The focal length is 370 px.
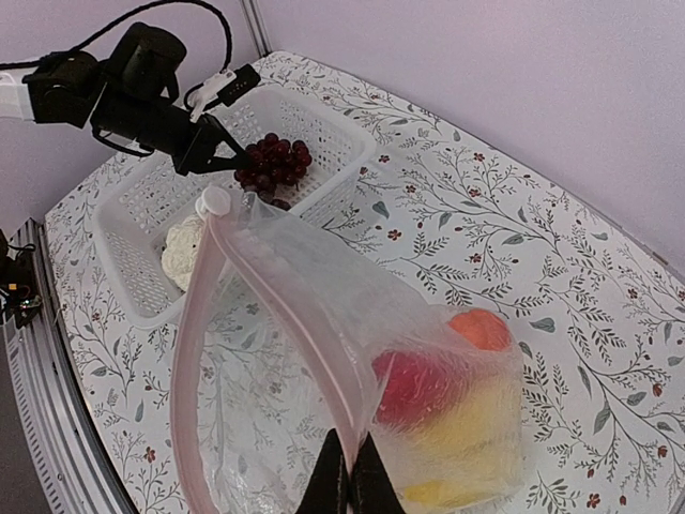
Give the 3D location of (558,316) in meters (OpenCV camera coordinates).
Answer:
(0.248, 0.071, 0.369)

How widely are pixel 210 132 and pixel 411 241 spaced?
0.276 m

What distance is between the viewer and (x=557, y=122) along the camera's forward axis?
1.376ft

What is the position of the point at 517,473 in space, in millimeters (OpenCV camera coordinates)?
(170, 214, 285)

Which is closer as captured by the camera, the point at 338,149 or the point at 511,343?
the point at 511,343

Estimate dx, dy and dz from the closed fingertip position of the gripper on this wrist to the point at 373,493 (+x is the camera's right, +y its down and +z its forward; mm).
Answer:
(4, -5, -31)

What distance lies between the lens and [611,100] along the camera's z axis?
33.0cm

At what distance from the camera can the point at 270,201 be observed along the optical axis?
0.500 metres

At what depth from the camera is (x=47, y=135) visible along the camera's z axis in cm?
58.6

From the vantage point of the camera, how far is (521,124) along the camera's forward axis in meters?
0.472

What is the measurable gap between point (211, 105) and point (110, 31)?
492 mm

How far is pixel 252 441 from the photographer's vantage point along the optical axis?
1.154ft

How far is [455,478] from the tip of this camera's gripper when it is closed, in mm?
231

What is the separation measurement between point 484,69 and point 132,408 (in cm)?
66.6

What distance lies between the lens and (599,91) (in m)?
0.336

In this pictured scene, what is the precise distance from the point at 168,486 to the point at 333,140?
47.7 centimetres

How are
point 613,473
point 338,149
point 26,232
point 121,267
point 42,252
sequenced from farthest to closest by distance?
point 26,232, point 42,252, point 338,149, point 121,267, point 613,473

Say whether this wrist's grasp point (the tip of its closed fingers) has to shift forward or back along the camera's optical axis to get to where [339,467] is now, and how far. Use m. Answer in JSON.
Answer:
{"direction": "back", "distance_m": 0.022}

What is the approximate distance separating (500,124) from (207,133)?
421 mm

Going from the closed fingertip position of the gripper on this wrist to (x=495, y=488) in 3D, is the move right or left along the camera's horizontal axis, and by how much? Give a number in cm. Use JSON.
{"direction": "right", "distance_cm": 13.7}

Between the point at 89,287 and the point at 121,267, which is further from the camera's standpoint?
the point at 89,287

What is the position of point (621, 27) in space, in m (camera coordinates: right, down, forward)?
(0.299, -0.245, 0.260)

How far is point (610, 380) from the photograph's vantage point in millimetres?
317

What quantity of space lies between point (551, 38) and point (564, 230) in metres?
0.250

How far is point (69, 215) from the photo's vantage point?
24.12 inches

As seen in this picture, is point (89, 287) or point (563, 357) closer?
point (563, 357)

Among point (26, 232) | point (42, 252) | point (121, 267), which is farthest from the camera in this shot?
point (26, 232)
